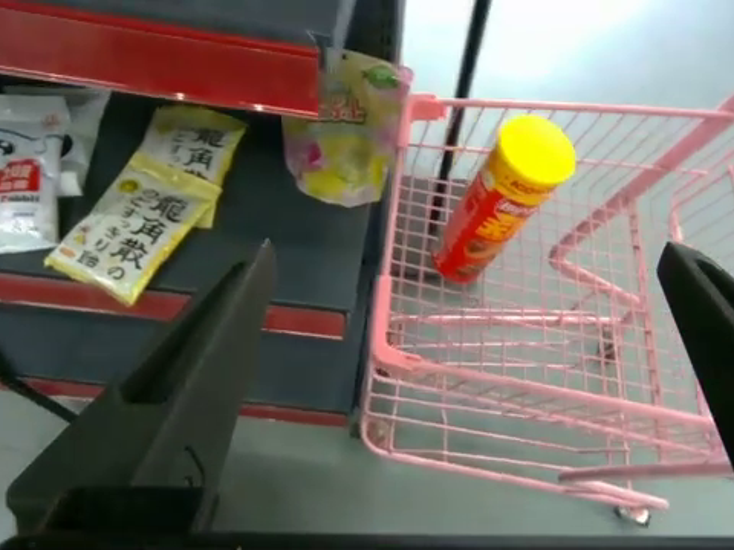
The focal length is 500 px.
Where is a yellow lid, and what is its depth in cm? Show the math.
Pixel: (535, 145)
Endpoints: (514, 118), (560, 183)
Apparent size = √((560 − 514)² + (183 − 118)²) = 80 px
Actual size ≈ 6.8 cm
Depth = focal length × actual size / apparent size = 500 × 6.8 / 80 = 42.5 cm
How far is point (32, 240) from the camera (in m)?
0.625
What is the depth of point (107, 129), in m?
0.722
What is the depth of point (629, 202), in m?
0.726
